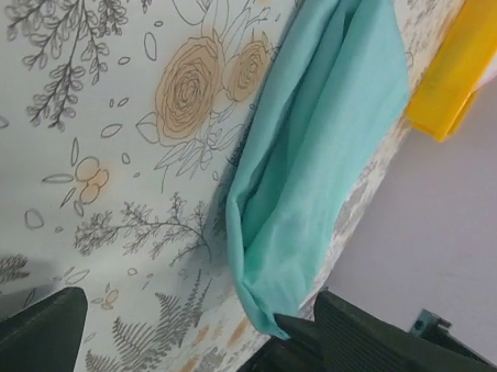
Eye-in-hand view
Prompt: If you stood where the camera is, facing the same way, which way, right or left, would you turn your head to look straight at the teal cloth @ <334, 94>?
Response: Right

Prompt: In a left-to-right mirrored copy of this picture, which half holds the part of the teal cloth @ <334, 94>: left or right?
Response: Left

